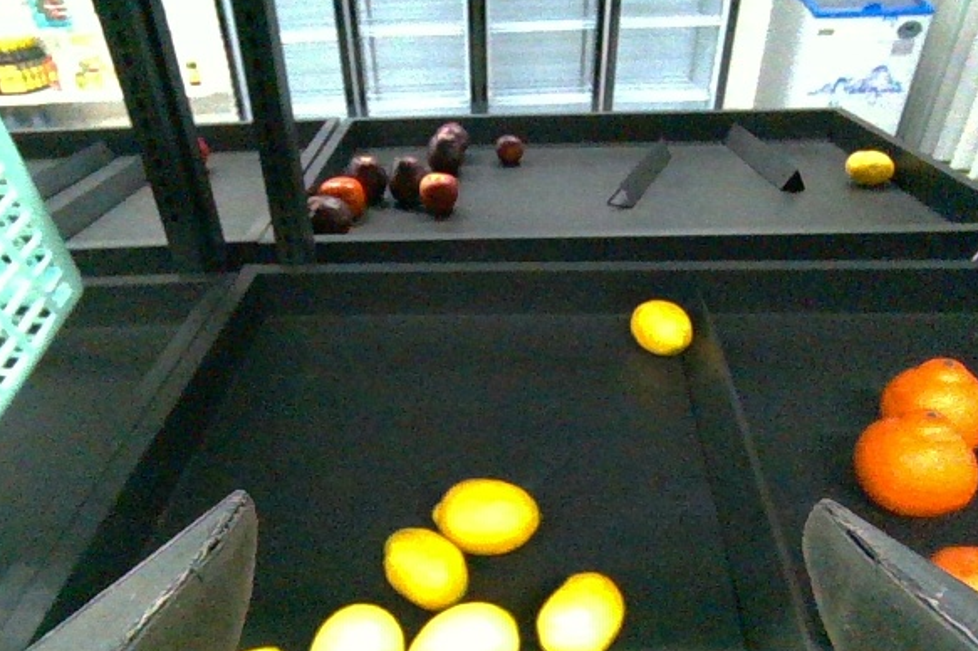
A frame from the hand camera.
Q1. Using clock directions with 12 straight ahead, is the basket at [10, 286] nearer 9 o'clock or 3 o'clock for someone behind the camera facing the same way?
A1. 9 o'clock.

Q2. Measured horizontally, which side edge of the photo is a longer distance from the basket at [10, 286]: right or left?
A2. Right.

